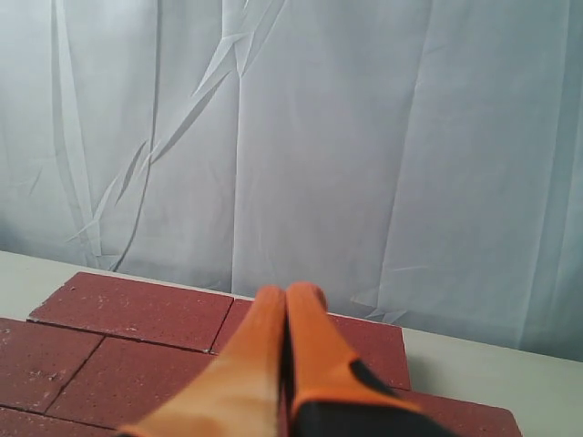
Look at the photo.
Find the distance between the bricks at pixel (128, 309) and the camera.
A: 13 inches
B: 24 inches
Answer:
B: 24 inches
Assess if the spot at pixel (555, 182) is at a larger distance from the camera than the spot at pixel (59, 249).
A: Yes
B: No
Answer:
B: No
Which lies at a shorter distance from the camera: the spot at pixel (498, 147) or the spot at pixel (332, 311)?
A: the spot at pixel (498, 147)
B: the spot at pixel (332, 311)
Answer:
A: the spot at pixel (498, 147)
Estimate how far from the lens the spot at pixel (422, 221) is.
A: 26 inches
B: 9 inches
C: 44 inches
D: 15 inches
Answer:
A: 26 inches
Estimate the distance between the camera and the spot at pixel (561, 104).
A: 38 inches
B: 22 inches
Answer:
B: 22 inches
Could you estimate how far the spot at pixel (114, 19) is from the camera?
A: 66 inches
B: 106 inches
C: 41 inches
D: 26 inches
Answer:
D: 26 inches
